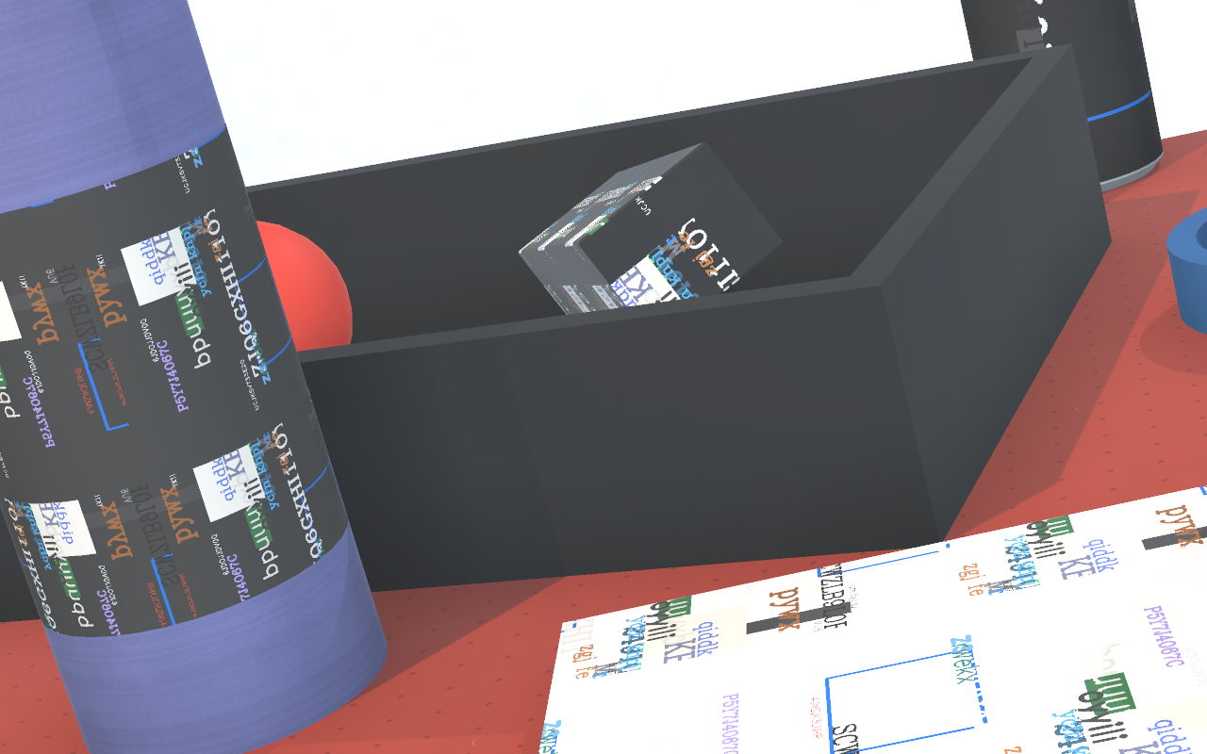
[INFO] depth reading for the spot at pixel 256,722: 62 cm
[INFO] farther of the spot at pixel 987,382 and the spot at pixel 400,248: The spot at pixel 400,248
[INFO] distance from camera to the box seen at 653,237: 69 cm
